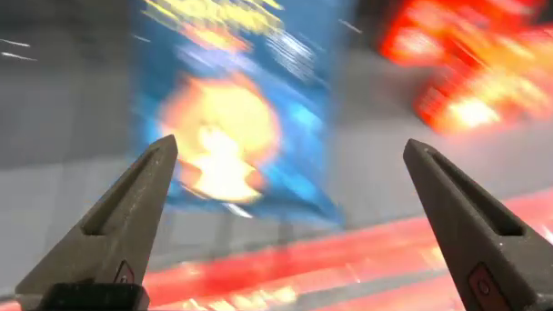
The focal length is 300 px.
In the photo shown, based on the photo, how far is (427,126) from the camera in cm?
41.1

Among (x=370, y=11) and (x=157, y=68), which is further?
(x=370, y=11)

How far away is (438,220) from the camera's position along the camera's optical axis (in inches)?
3.85

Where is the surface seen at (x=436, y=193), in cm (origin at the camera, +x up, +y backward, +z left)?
(-1.3, -9.9, -5.3)

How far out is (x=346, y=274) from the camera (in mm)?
285

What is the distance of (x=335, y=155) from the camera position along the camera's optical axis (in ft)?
1.177

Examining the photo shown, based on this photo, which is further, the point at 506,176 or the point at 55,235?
the point at 506,176

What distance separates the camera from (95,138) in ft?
1.120

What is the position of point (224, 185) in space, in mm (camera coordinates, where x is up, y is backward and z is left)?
(-27, -270, 48)

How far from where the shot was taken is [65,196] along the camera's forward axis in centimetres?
29.1

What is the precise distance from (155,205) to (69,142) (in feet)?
1.022

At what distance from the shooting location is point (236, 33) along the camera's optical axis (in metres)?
0.254

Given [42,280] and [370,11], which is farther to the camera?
[370,11]

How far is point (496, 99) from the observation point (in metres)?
0.390

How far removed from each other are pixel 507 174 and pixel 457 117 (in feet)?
0.306

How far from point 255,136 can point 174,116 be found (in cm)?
7.2

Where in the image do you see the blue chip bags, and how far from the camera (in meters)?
(236, 110), 0.257 meters

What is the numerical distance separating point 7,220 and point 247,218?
0.224 metres
